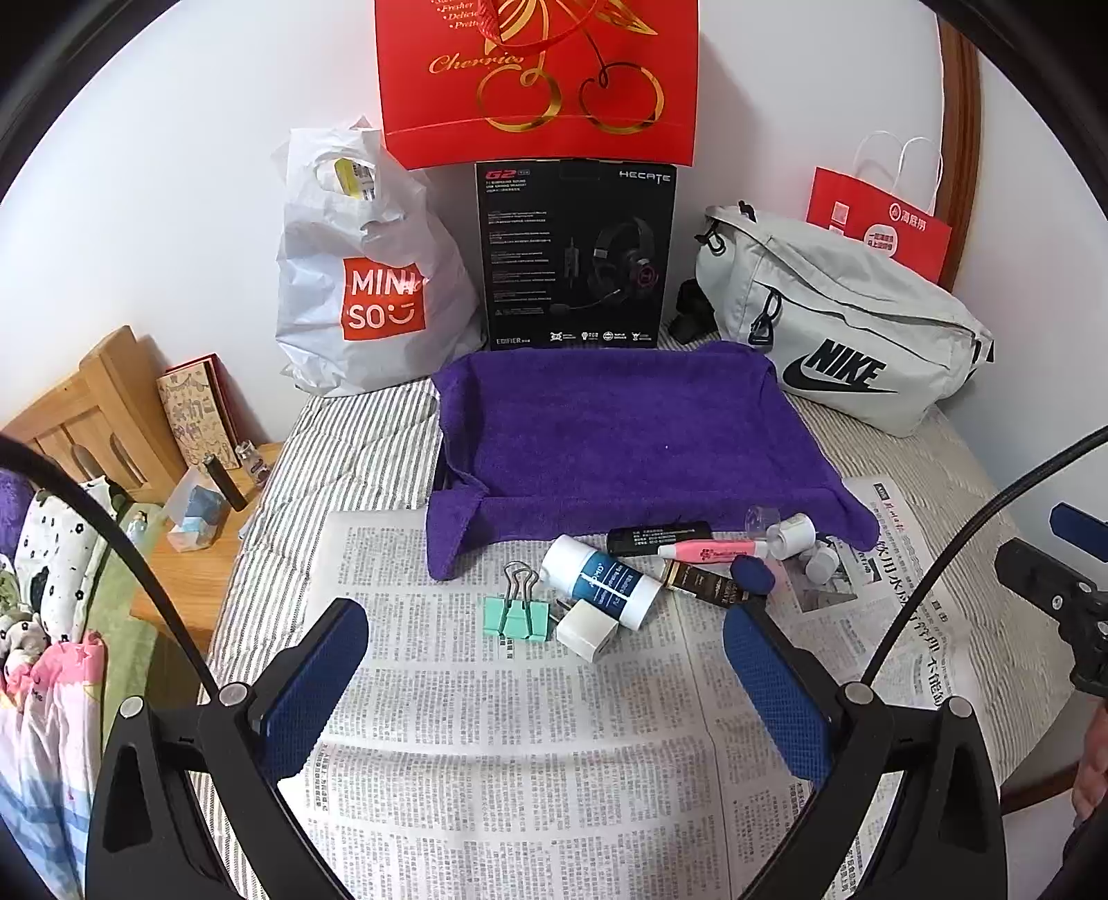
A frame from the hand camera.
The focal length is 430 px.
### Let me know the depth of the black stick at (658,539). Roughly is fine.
30 centimetres

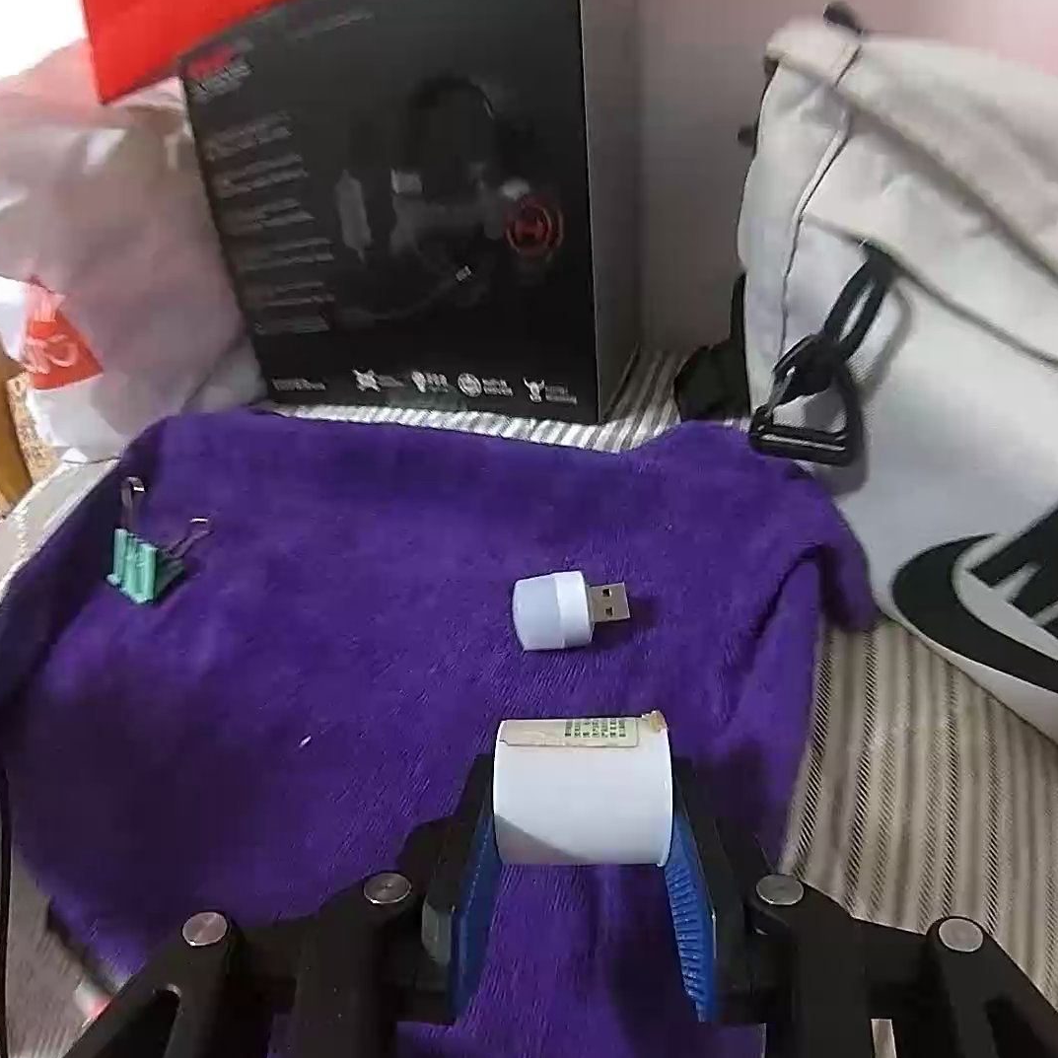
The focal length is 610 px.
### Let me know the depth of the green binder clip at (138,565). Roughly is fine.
22 centimetres

